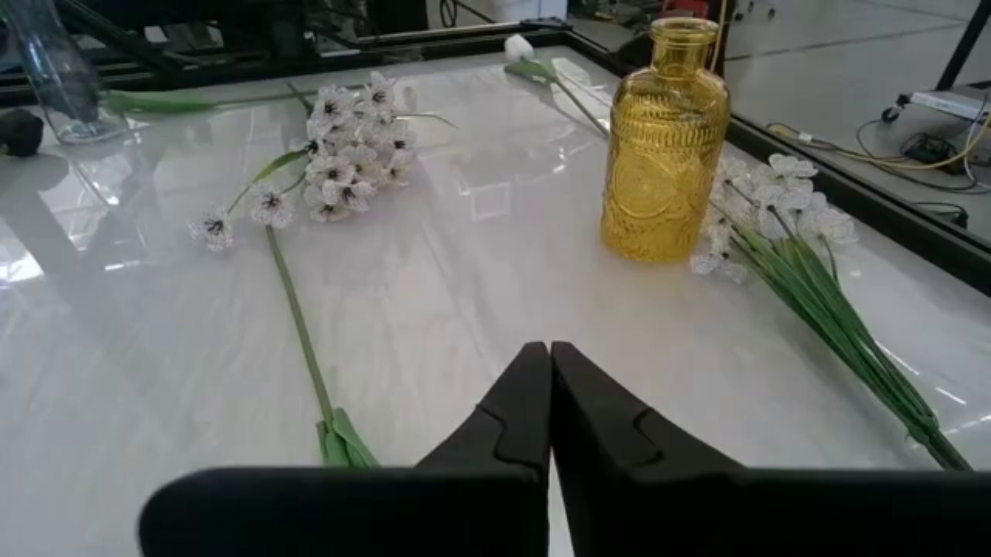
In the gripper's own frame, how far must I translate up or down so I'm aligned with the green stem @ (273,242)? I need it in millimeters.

down: 37 millimeters

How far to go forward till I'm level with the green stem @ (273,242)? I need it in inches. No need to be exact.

9 inches

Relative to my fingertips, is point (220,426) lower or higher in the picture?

lower

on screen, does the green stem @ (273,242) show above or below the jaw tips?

above

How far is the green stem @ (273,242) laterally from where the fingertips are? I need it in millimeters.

left: 164 millimeters

